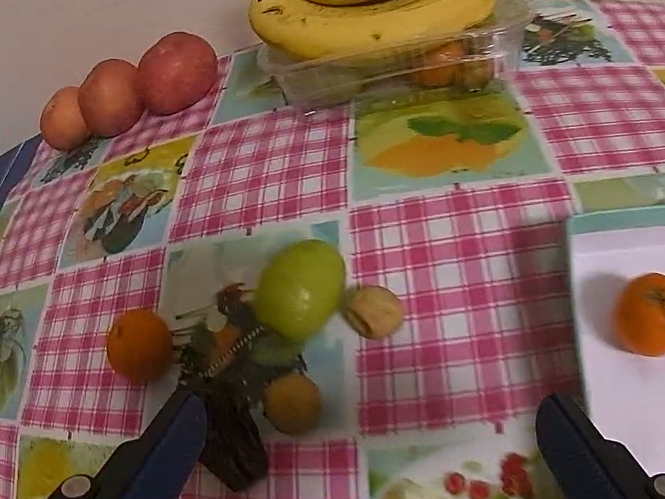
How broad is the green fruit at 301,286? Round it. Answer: 5cm wide.
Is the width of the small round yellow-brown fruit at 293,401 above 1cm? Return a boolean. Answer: true
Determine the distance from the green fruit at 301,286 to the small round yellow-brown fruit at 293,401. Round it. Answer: I get 5cm.
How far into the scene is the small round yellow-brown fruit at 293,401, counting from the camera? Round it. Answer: 17cm from the camera.
